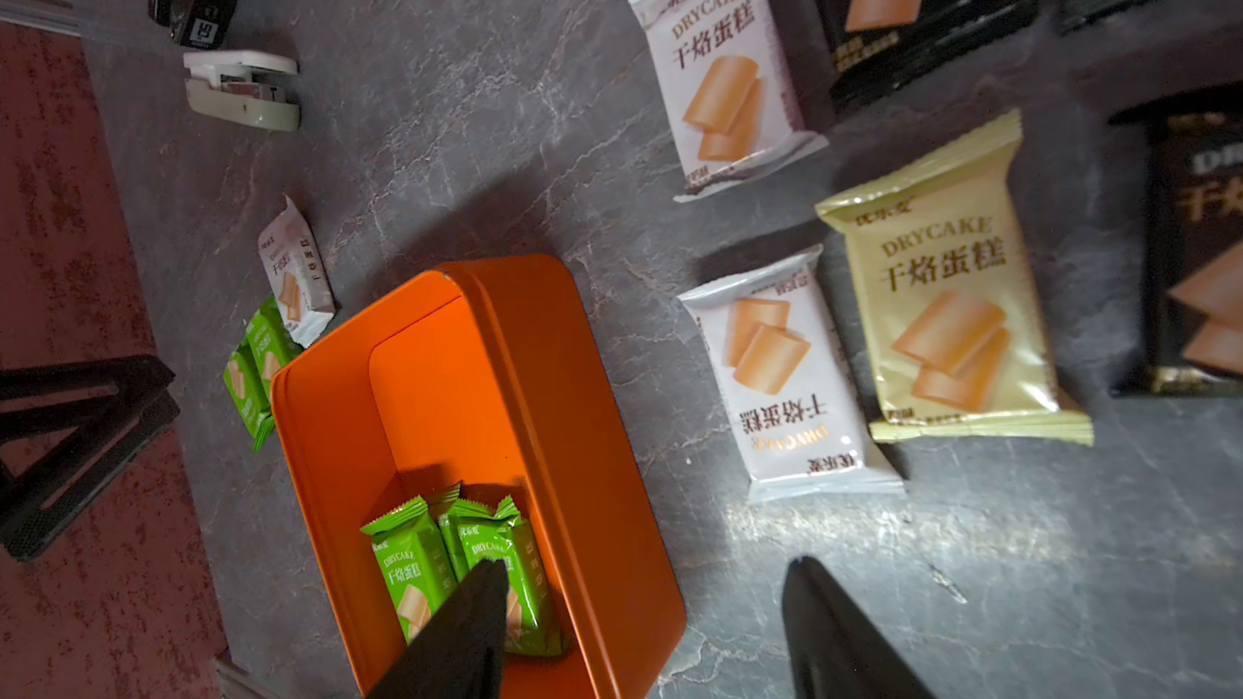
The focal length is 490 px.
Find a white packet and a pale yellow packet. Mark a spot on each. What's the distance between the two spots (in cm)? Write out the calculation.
White packet: pixel (761, 313), depth: about 17.1 cm
Pale yellow packet: pixel (935, 244), depth: about 14.2 cm
Difference across the image: about 4.7 cm
Depth difference = 17.1 - 14.2 = 2.9 cm
Straight-line distance = sqrt(difference across the image^2 + depth difference^2) = sqrt(4.7^2 + 2.9^2) = 5.5 cm
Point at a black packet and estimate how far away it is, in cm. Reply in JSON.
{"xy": [979, 2], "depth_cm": 13.0}
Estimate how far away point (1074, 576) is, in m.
0.15
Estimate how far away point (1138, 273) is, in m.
0.13
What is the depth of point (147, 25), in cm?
43.8
